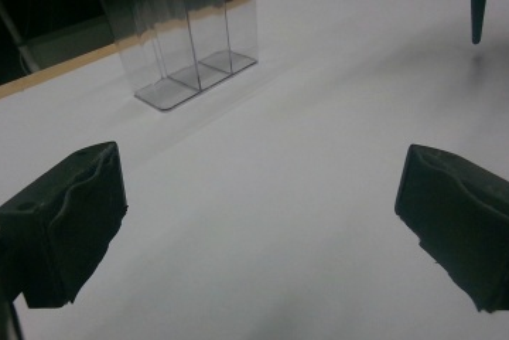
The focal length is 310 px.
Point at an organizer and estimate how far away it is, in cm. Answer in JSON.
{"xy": [185, 38], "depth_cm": 25.6}
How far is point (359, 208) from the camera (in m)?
0.177
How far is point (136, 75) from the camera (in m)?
0.278
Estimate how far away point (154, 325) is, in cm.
13.9
